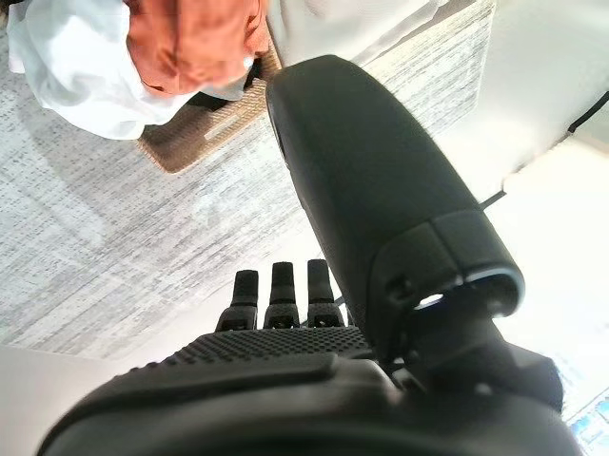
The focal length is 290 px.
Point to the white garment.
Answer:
(67, 66)

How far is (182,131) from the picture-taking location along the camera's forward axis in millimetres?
607

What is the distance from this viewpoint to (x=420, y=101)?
98.6 cm

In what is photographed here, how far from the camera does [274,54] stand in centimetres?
55.6

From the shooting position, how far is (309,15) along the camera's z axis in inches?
17.93

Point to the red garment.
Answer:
[195,43]

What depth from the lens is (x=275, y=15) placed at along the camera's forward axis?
0.473 metres

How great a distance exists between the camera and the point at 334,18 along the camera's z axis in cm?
46.1
